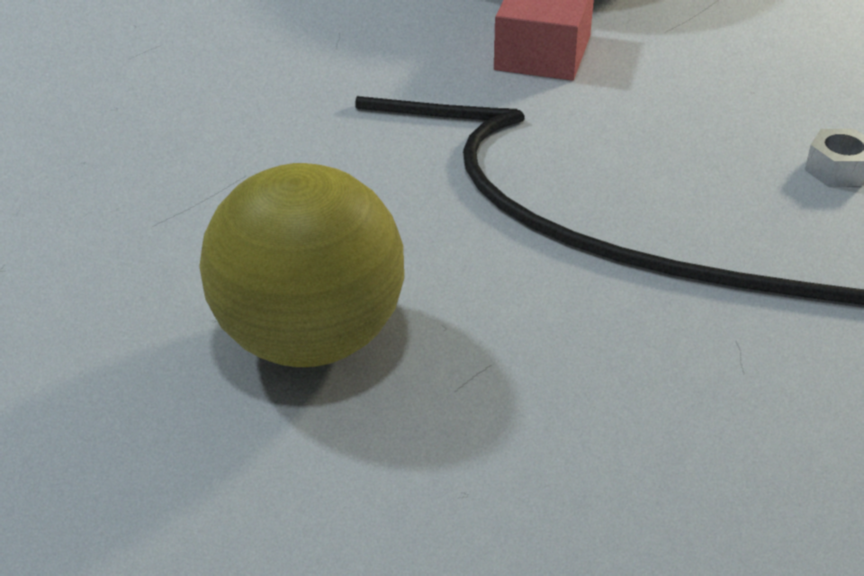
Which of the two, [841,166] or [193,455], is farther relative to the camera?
[841,166]

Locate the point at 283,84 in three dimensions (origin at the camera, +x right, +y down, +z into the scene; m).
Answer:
(-0.074, -0.101, 0.600)

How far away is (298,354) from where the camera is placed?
1.360 ft

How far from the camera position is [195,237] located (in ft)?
1.661

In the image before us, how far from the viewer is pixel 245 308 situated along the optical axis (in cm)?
40.5

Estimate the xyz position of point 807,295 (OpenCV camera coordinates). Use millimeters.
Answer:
(146, 3, 470)

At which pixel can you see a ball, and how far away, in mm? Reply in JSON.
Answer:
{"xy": [301, 265], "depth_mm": 397}

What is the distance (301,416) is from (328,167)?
0.290ft

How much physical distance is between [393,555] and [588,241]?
170 millimetres

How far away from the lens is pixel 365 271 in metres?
0.406

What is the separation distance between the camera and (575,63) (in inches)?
23.37

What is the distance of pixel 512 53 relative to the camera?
59.8 centimetres

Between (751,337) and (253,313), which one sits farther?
(751,337)

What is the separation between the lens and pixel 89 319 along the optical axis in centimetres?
46.8

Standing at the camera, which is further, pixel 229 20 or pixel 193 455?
pixel 229 20

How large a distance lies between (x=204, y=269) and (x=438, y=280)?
0.105 m

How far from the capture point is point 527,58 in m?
0.597

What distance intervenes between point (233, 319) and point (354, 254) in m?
0.048
